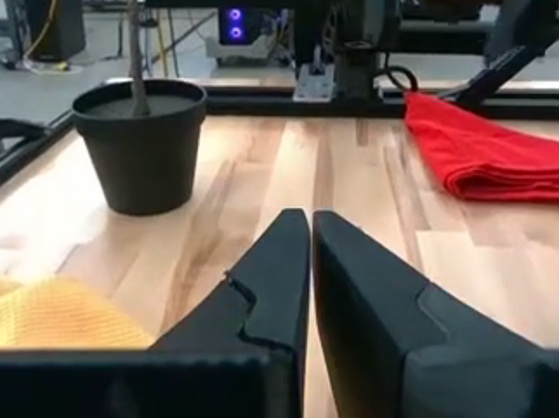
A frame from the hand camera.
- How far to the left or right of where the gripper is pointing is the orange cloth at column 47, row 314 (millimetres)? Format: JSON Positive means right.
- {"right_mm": -137}
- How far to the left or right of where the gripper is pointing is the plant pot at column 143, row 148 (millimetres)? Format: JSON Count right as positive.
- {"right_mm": -110}
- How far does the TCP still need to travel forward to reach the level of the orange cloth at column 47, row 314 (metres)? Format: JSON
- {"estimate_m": 0.181}
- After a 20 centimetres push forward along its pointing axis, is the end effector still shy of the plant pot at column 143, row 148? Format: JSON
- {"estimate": true}
